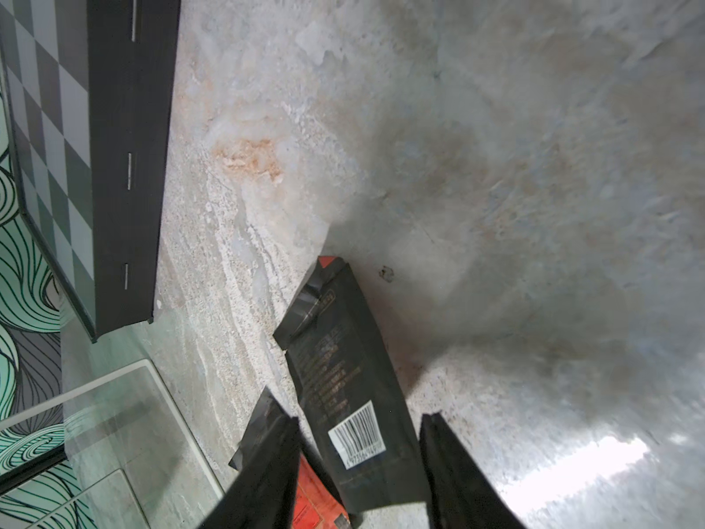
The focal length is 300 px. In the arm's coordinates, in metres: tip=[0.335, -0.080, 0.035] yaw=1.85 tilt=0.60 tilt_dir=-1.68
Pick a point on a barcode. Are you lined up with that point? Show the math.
Barcode: at (357, 436)
Going straight down, the gripper lands at: (369, 412)
Offset right in the picture ~ -0.004 m
Offset up in the picture ~ -0.010 m
Picture right, in the arm's axes = (cos(yaw), sin(yaw)) = (cos(1.85), sin(1.85)) = (-0.276, 0.961)
Picture up, in the arm's axes = (-sin(yaw), cos(yaw)) = (-0.961, -0.276)
Move = offset right * picture right + offset up * picture up = -0.004 * (-0.276, 0.961) + (-0.010) * (-0.961, -0.276) = (0.011, -0.001) m
Target = tip + move = (0.335, -0.080) + (0.011, -0.001) = (0.346, -0.081) m
Distance to move = sqrt(0.011**2 + (-0.001)**2) = 0.011 m
Lined up (within 0.02 m)? 0.011 < 0.02, so yes
